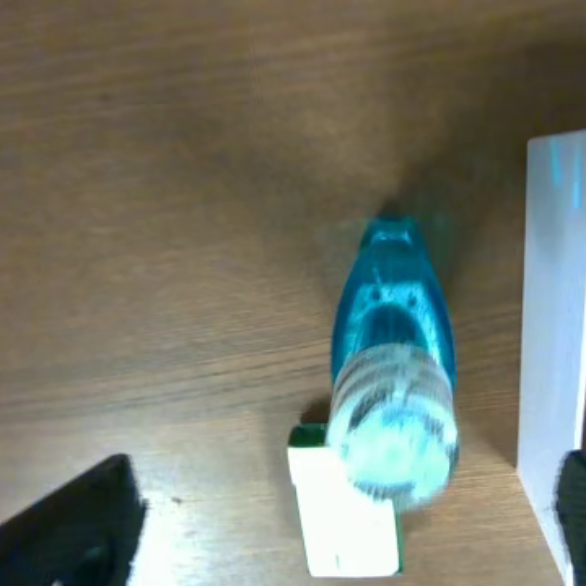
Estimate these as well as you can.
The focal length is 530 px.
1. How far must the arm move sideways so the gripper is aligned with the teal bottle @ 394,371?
1.0 centimeters to the right
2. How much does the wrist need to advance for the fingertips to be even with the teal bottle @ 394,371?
About 4.1 centimeters
